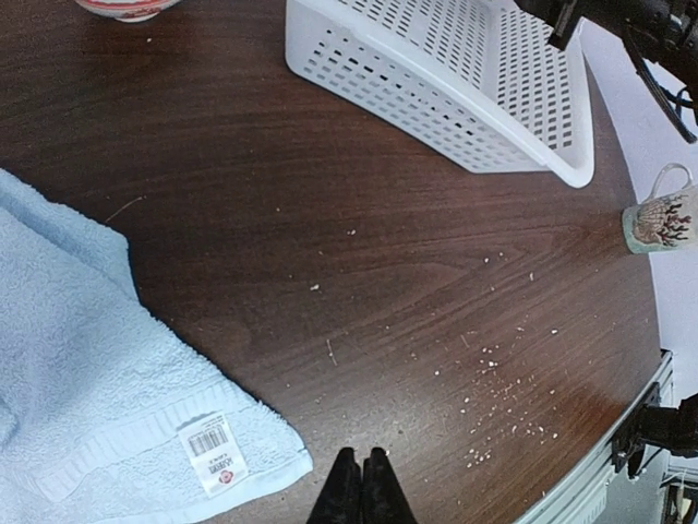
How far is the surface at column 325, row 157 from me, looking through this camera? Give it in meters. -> approx. 0.252m
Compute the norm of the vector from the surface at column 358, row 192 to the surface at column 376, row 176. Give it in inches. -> approx. 0.9in
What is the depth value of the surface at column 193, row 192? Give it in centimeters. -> approx. 20.8cm
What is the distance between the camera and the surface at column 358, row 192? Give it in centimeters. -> approx. 26.0cm
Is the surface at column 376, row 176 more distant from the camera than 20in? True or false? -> false
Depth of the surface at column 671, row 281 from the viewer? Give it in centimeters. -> approx. 49.8cm
